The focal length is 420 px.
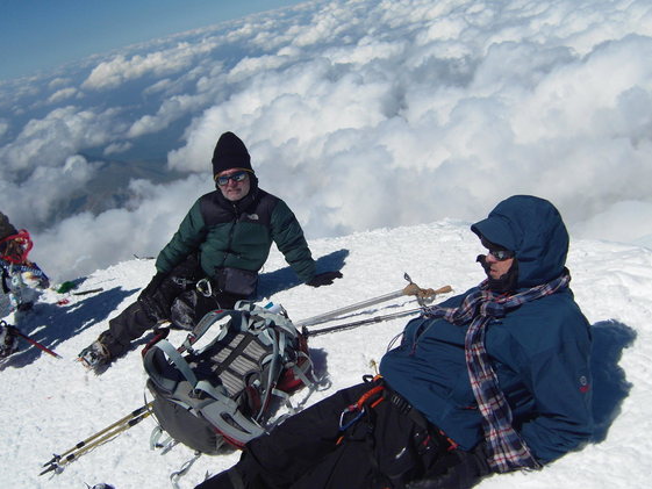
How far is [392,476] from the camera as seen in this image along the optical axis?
8.49 feet

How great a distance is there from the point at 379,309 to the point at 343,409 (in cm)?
253

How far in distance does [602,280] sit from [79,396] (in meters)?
6.11

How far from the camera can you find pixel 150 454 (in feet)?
12.5

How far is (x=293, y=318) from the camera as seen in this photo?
226 inches

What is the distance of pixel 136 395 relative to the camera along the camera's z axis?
4.74 metres

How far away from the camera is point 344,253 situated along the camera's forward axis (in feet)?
24.7

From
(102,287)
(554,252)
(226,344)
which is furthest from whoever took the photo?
(102,287)

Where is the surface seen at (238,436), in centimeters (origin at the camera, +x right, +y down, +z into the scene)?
(-73, 160, 344)

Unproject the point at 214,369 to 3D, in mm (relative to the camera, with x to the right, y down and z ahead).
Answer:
(-1097, 1227, 4009)

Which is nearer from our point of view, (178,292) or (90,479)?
(90,479)

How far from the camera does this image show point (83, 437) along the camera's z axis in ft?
14.2

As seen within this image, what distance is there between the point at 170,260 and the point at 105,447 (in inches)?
98.3

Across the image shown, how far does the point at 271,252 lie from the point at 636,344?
6011 millimetres

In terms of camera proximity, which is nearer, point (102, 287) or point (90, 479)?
point (90, 479)

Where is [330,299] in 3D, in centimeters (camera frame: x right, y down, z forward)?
(5, 78, 605)

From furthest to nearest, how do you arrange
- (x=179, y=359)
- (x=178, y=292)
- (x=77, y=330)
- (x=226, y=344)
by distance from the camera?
(x=77, y=330)
(x=178, y=292)
(x=226, y=344)
(x=179, y=359)

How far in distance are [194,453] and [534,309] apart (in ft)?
10.0

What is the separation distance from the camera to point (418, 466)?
268 centimetres

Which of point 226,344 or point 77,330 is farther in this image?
point 77,330

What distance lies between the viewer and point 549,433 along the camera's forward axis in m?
2.72

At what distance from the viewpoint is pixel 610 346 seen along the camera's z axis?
385cm

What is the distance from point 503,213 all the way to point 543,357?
0.90m
